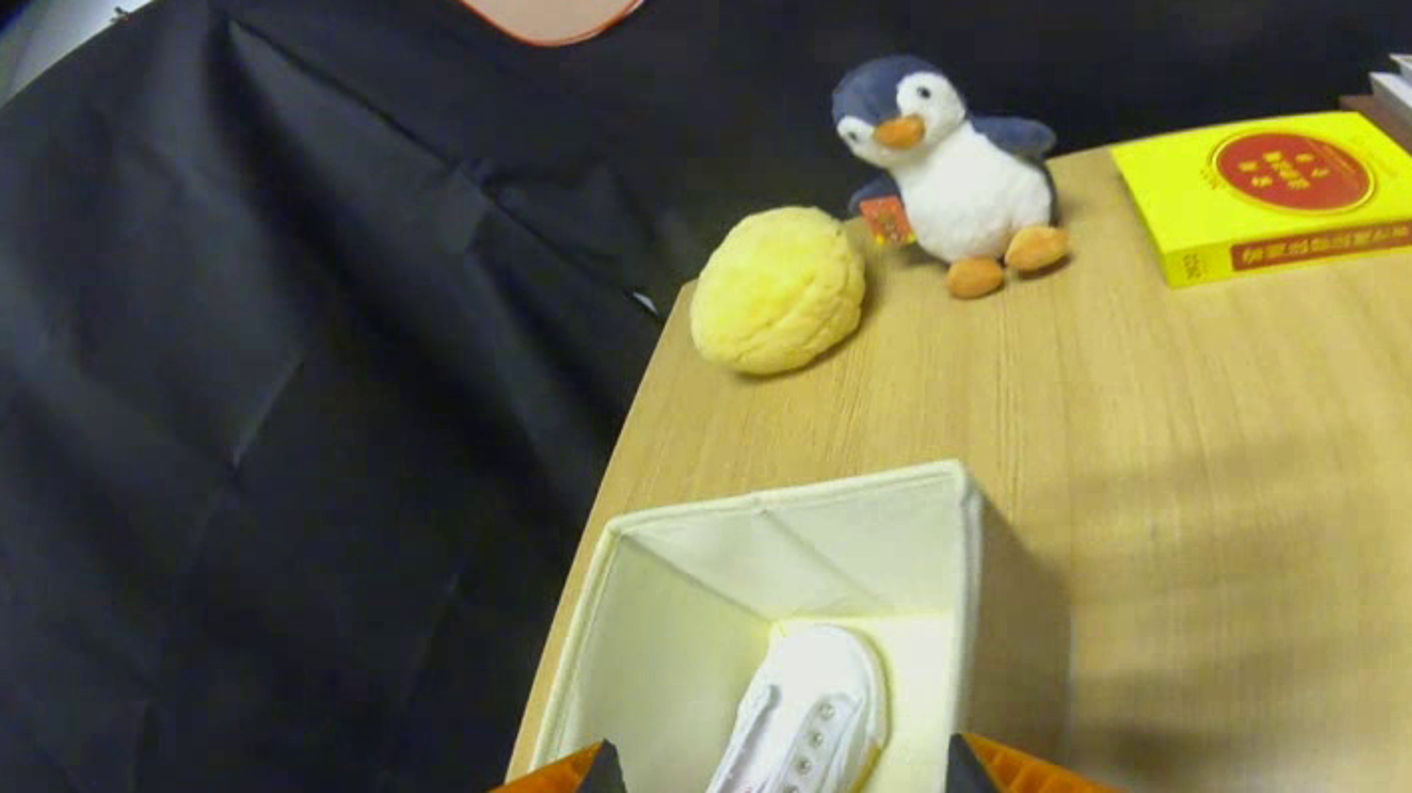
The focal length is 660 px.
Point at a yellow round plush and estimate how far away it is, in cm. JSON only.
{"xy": [781, 284], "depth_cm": 47.9}
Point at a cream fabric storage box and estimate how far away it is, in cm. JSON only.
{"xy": [879, 554], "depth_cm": 27.5}
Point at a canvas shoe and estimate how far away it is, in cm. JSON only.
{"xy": [807, 724], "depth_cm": 30.7}
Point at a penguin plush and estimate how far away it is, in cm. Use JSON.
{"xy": [959, 158], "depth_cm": 40.9}
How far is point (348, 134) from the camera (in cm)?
69.2
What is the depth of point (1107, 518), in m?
0.337
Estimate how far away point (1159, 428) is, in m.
0.341
